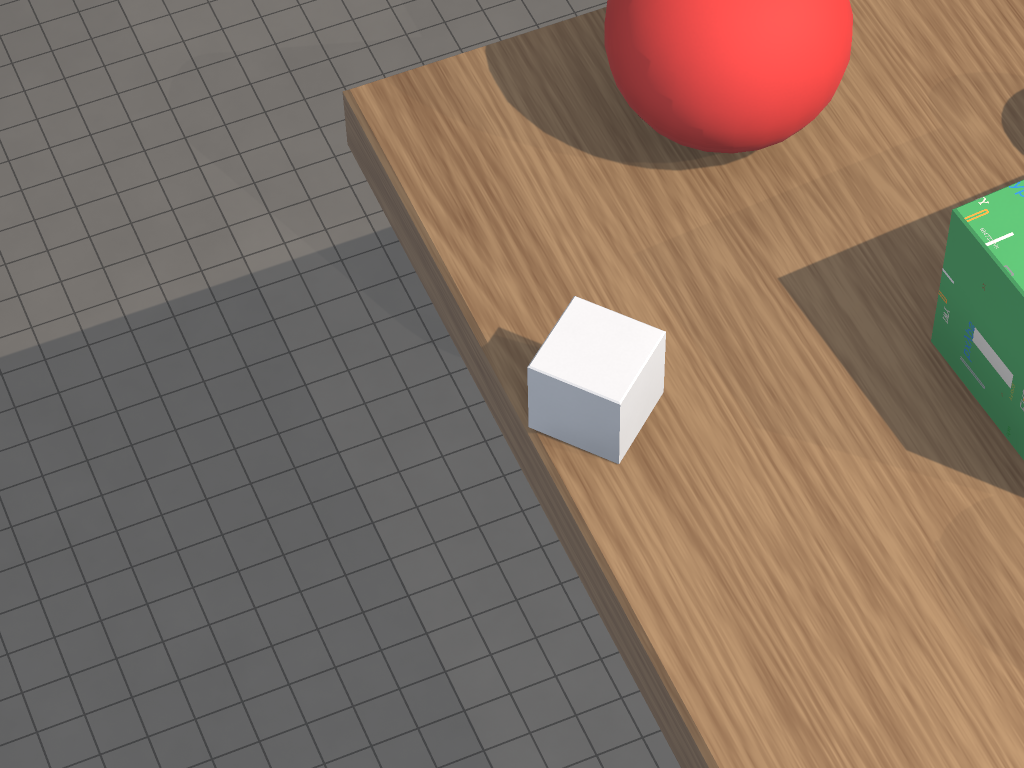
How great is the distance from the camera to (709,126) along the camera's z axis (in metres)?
0.873

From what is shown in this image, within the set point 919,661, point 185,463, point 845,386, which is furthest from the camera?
point 185,463

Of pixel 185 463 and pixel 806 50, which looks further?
pixel 185 463

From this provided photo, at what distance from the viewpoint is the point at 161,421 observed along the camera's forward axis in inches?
77.74

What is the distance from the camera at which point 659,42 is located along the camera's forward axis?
86.3 cm

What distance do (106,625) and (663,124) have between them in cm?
106.7

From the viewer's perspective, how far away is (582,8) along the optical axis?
2216 mm

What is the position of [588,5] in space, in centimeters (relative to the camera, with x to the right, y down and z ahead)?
(6.1, -30.0, 221.8)

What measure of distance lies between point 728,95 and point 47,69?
1400 mm

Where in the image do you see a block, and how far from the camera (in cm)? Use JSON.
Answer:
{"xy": [596, 379], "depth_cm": 81.7}

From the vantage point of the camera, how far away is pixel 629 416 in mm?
826

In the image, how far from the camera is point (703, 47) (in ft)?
2.813

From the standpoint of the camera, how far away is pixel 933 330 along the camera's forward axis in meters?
0.856

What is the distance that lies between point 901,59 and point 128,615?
1.051 m

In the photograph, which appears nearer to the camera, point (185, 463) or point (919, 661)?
point (919, 661)

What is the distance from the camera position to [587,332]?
0.828m

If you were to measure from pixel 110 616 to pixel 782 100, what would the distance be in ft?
3.595

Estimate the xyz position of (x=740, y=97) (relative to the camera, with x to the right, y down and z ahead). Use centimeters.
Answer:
(7.0, -8.8, 86.3)
